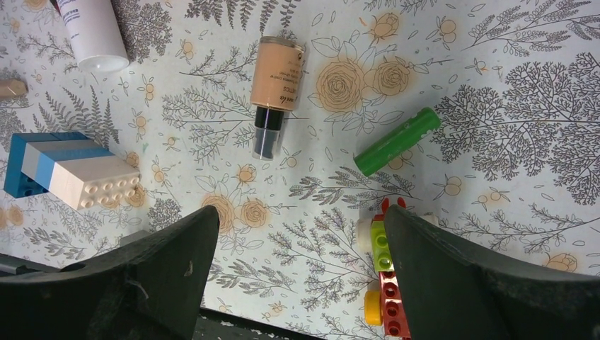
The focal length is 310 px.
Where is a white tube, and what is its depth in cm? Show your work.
Position in the image: (100, 51)
Opposite edges: (71, 41), (117, 26)
Size in pixels = √((117 − 71)² + (41 − 26)²) = 48 px
Actual size ≈ 4.2 cm
Depth = focal length × actual size / size in pixels = 310 × 4.2 / 48 = 27.1 cm
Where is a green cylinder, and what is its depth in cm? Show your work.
Position in the image: (405, 136)
Opposite edges: (359, 168), (436, 114)
Size in pixels = √((436 − 359)² + (168 − 114)²) = 94 px
Actual size ≈ 6.8 cm
Depth = focal length × actual size / size in pixels = 310 × 6.8 / 94 = 22.4 cm
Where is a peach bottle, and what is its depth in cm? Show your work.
Position in the image: (278, 71)
Opposite edges: (263, 159), (283, 39)
Size in pixels = √((283 − 263)² + (159 − 39)²) = 122 px
Actual size ≈ 9.5 cm
Depth = focal length × actual size / size in pixels = 310 × 9.5 / 122 = 24.1 cm
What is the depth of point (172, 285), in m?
0.096
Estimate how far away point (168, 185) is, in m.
0.323
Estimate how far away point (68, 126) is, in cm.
35.6
